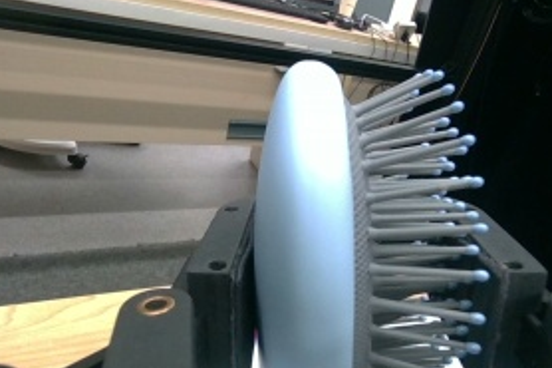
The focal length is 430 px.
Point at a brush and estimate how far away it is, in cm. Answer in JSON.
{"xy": [364, 227], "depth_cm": 8.2}
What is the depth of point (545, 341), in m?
0.07
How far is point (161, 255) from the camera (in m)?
1.38
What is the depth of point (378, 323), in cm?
8.4
